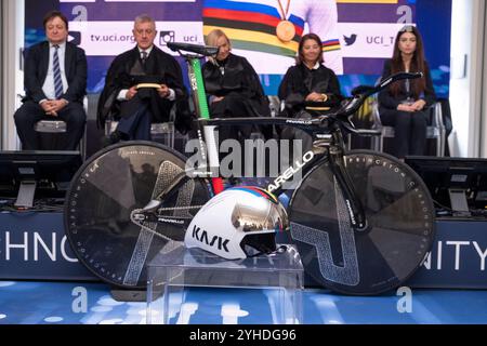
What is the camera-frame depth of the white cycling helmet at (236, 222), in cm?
211.5
